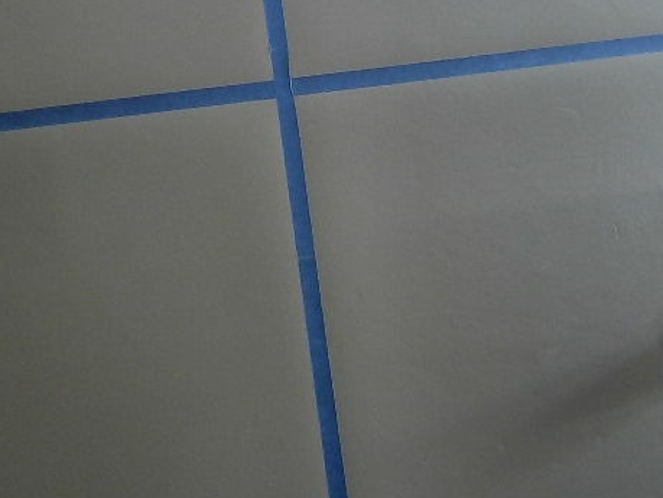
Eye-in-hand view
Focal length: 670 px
Operator: How much distance lies between the spot at 77,31 and the spot at 575,160, point to point?
(A) 100.8 centimetres
(B) 65.5 centimetres
(C) 27.6 centimetres
(D) 42.5 centimetres
Robot: C
Operator: what depth is the spot at 197,364 at
(A) 123.8 centimetres
(B) 67.2 centimetres
(C) 36.5 centimetres
Robot: C
Operator: How far apart, point to point, are the spot at 643,159 and the spot at 2,147?
(A) 34.5 centimetres
(B) 127.3 centimetres
(C) 66.2 centimetres
(D) 244.7 centimetres
Robot: A
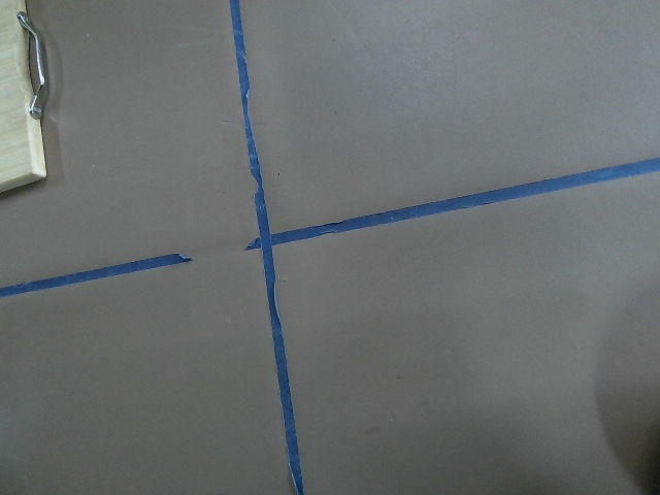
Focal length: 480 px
Operator: How much distance lies between the spot at 571,95 and the spot at 314,37, point to point?
(A) 14.9 centimetres
(B) 22.5 centimetres
(C) 9.9 centimetres
Robot: B
Operator: what depth is the spot at 571,95 at
(A) 37.8 centimetres
(B) 53.2 centimetres
(C) 26.8 centimetres
Robot: A
Operator: How far apart, point to point, are the spot at 118,300 and the spot at 125,275?
(A) 1.1 centimetres
(B) 2.4 centimetres
Robot: B
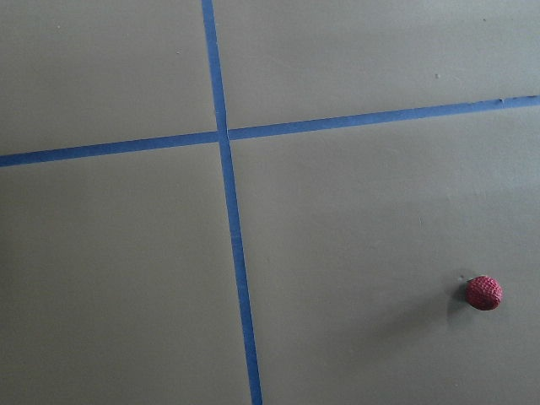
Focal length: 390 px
Operator: How much distance lies between the spot at 104,117 and the spot at 263,343, point to point?
(A) 24.7 centimetres
(B) 48.7 centimetres
Robot: A
Operator: what depth is the spot at 161,173 at
(A) 35.0 centimetres
(B) 16.5 centimetres
(C) 51.0 centimetres
(D) 24.1 centimetres
Robot: A
Operator: How far apart, point to point, are the spot at 163,51 and the spot at 354,97?
(A) 17.8 centimetres
(B) 8.8 centimetres
(C) 12.5 centimetres
Robot: A
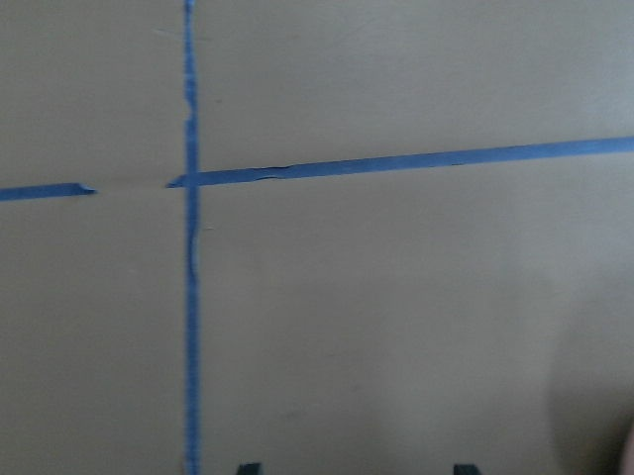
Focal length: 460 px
Operator: How much distance lies between the spot at 593,304 and the spot at 52,106, point to point?
(A) 20.8 centimetres
(B) 41.8 centimetres
Robot: B
Operator: what depth is the spot at 107,175 at
(A) 34.2 centimetres
(B) 13.7 centimetres
(C) 54.2 centimetres
(D) 21.6 centimetres
Robot: A
Operator: How far apart, point to point, are the spot at 304,443 and the spot at 445,243?
(A) 60.0 centimetres
(B) 8.9 centimetres
(C) 31.8 centimetres
(D) 16.9 centimetres
Robot: D
